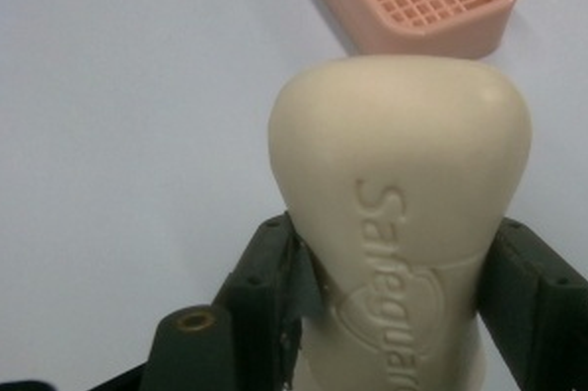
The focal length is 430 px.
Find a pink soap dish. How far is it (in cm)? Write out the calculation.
Location: (405, 16)
Edges: (340, 19), (506, 19)
Size in pixels = 506 − 340 = 166 px
Physical size ≈ 9.2 cm
Depth = focal length × physical size / size in pixels = 430 × 9.2 / 166 = 23.8 cm
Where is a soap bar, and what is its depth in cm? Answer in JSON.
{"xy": [401, 129], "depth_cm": 7.3}
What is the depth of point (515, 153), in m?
0.08
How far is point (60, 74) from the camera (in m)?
0.23
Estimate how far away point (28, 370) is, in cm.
17.5
